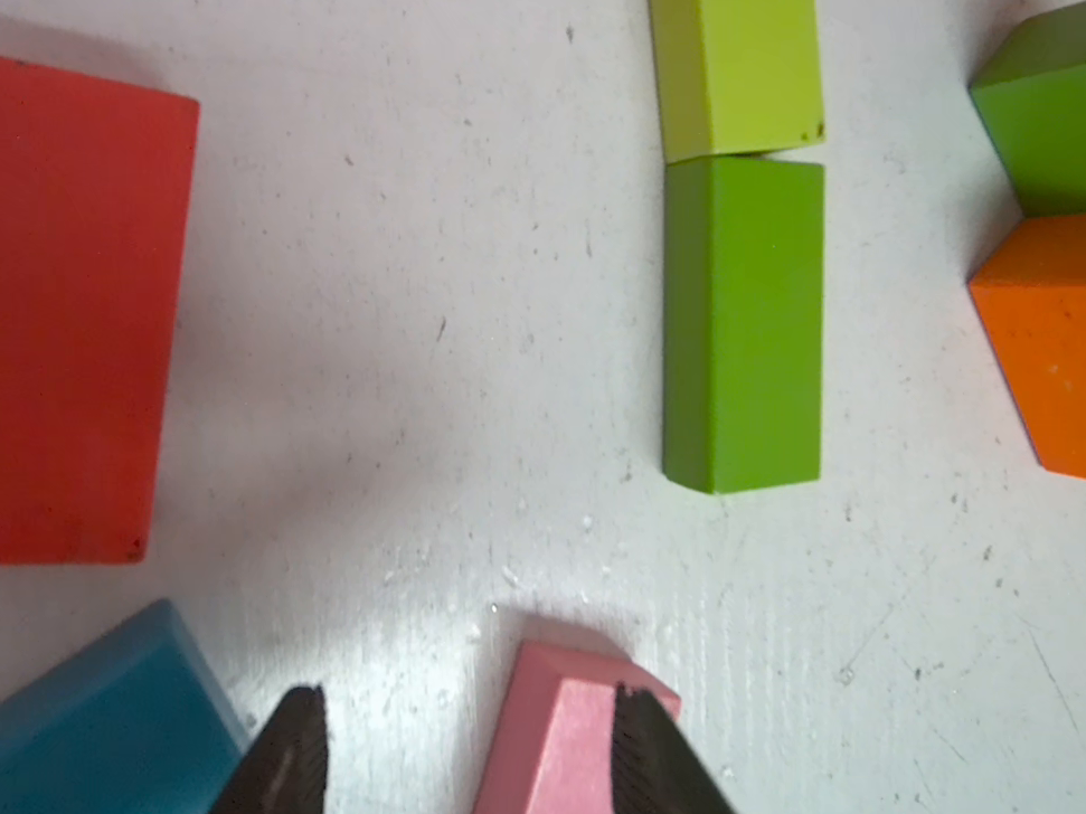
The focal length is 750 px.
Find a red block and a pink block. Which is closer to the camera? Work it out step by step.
Red block: pixel (48, 312), depth ~ 9.8 cm
Pink block: pixel (547, 810), depth ~ 12.9 cm
Depths: 9.8 < 12.9
Answer: red block
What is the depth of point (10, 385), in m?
0.096
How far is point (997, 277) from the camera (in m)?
0.185
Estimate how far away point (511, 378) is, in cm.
14.0
